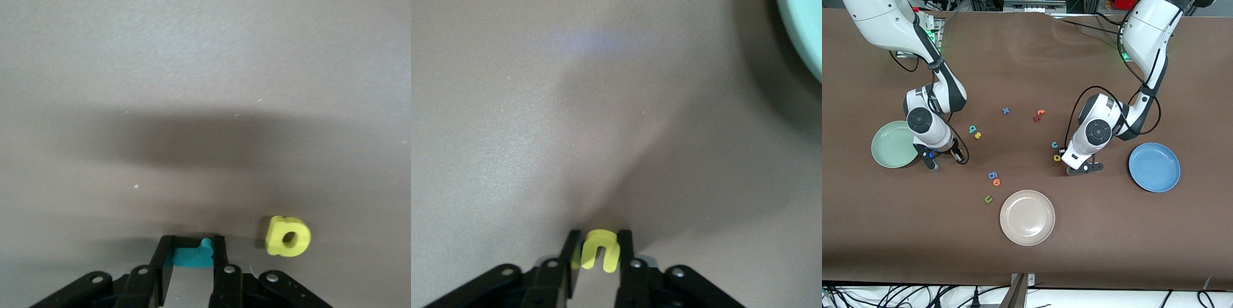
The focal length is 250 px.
(1) Need to know if the teal letter at (192, 255) is further from the camera than the surface at (283, 68).
[1] No
[2] Yes
Solution: [2] Yes
(2) ok so the surface at (269, 206) and the surface at (240, 269), which one is further away from the camera in this shot
[1] the surface at (269, 206)
[2] the surface at (240, 269)
Solution: [1] the surface at (269, 206)
(3) I want to know how far the surface at (159, 133) is from the camera.
[1] 5.4 in
[2] 3.5 in
Solution: [1] 5.4 in
(4) Could you estimate how far the surface at (152, 75) is from the camera?
[1] 5.0 in
[2] 0.9 in
[3] 2.9 in
[4] 1.6 in
Solution: [1] 5.0 in
(5) Tell me the distance between the surface at (269, 206) and the teal letter at (192, 255).
[1] 2.2 in
[2] 1.3 in
[3] 3.6 in
Solution: [1] 2.2 in
(6) What's the length of the vector from the surface at (249, 123) to the surface at (159, 133)?
[1] 2.0 in
[2] 1.3 in
Solution: [1] 2.0 in
(7) I need the actual distance from the surface at (283, 68) to the surface at (152, 75), not the on-screen one.
[1] 1.4 in
[2] 2.7 in
Solution: [2] 2.7 in
(8) camera to the surface at (249, 123) distance pls
[1] 5.4 in
[2] 13.9 in
[3] 8.7 in
[4] 22.2 in
Solution: [1] 5.4 in
